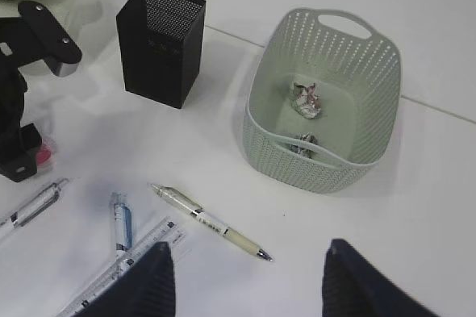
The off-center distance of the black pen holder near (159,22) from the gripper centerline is 9.6 centimeters to the left.
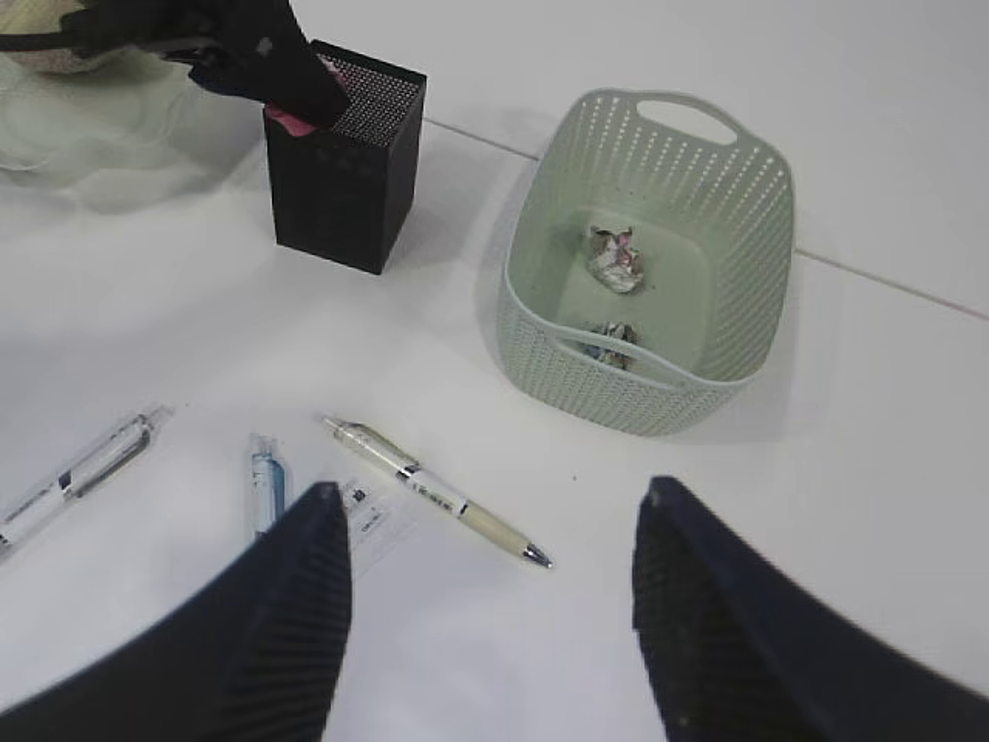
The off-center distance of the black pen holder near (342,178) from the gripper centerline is 7.7 centimeters to the left.
